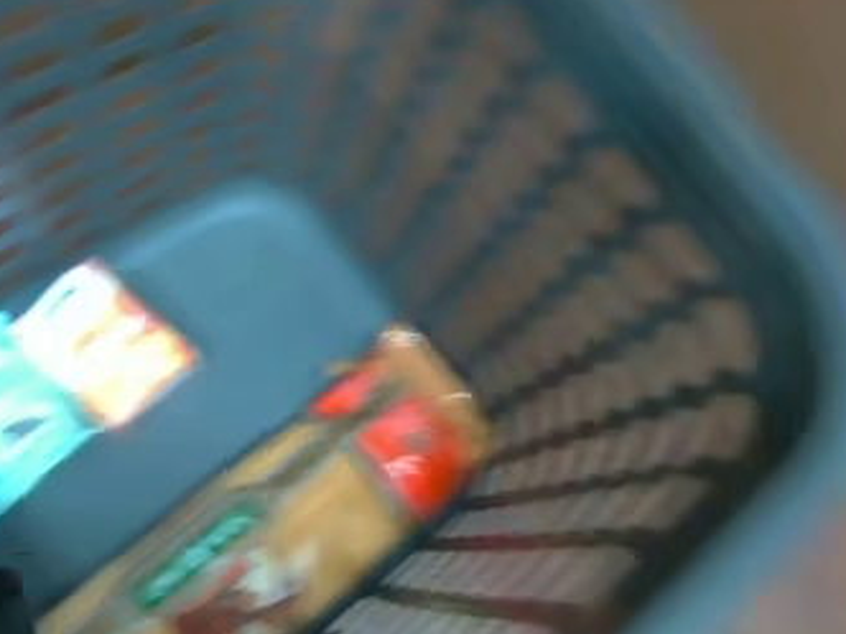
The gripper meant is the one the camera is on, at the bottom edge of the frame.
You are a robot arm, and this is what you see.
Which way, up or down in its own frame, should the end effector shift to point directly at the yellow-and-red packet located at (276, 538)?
Down
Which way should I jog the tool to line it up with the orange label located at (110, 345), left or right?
Left
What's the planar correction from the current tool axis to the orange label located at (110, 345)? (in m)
0.160 m left, 0.118 m down
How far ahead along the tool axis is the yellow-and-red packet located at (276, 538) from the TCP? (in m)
0.240 m
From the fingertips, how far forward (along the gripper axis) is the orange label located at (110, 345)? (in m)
0.292 m
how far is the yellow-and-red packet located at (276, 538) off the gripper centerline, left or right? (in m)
0.076 m left
